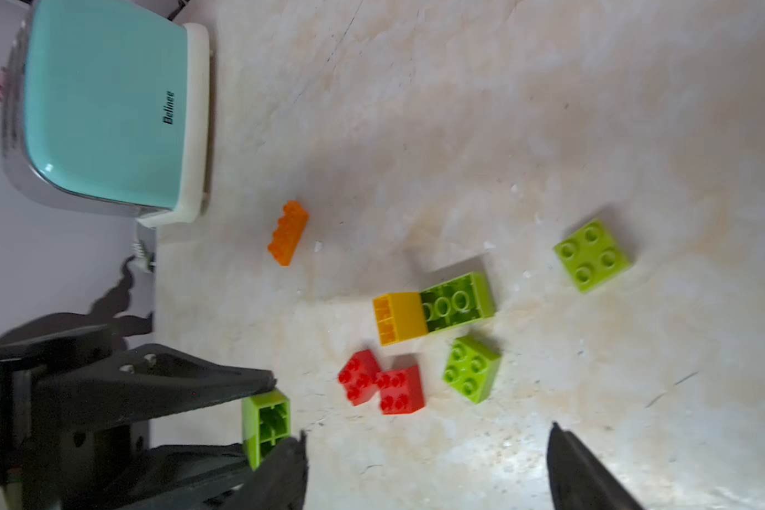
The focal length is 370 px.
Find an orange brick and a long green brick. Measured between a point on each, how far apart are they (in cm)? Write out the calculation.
Orange brick: at (289, 231), depth ~ 40.8 cm
Long green brick: at (457, 298), depth ~ 27.2 cm
Offset in the image plane ~ 18.0 cm
Depth offset = 40.8 - 27.2 = 13.6 cm
Total distance = sqrt(offset in the image plane**2 + depth offset**2) = sqrt(18.0**2 + 13.6**2) = 22.6 cm
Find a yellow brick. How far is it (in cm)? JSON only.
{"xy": [399, 317], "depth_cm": 25.8}
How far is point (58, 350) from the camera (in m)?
0.17
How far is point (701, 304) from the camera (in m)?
0.20
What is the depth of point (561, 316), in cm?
24.8
